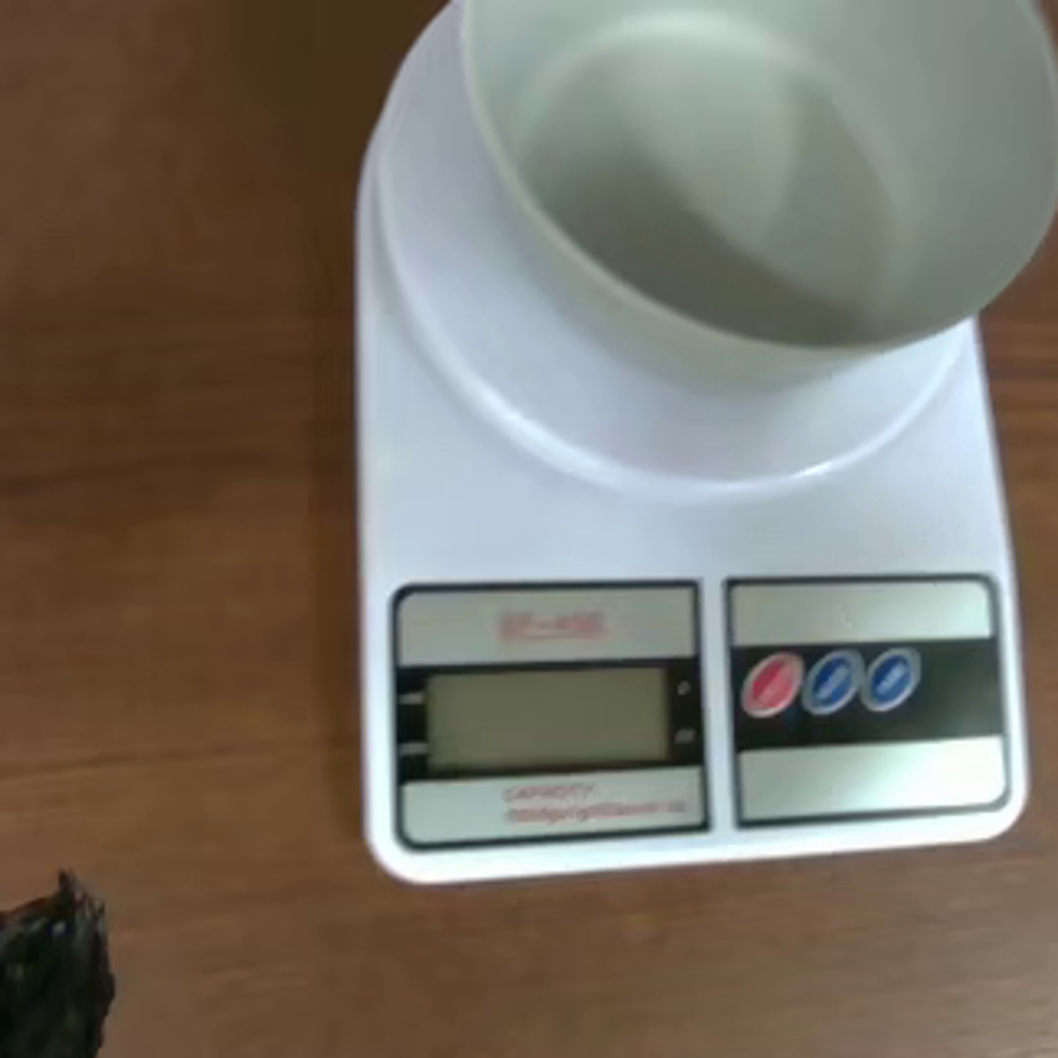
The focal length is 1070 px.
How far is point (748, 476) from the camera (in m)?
0.234
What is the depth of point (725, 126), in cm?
24.9
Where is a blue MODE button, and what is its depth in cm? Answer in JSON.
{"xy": [895, 673], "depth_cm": 24.9}
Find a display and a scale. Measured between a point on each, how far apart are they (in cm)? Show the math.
Display: at (509, 718), depth ≈ 23.0 cm
Scale: at (692, 650), depth ≈ 24.0 cm
Offset across the image ≈ 4.3 cm
Depth offset = 24.0 - 23.0 = 1.0 cm
Distance = √(offset across the image² + depth offset²) = √(4.3² + 1.0²) = 4.4 cm
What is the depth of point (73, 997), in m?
0.089
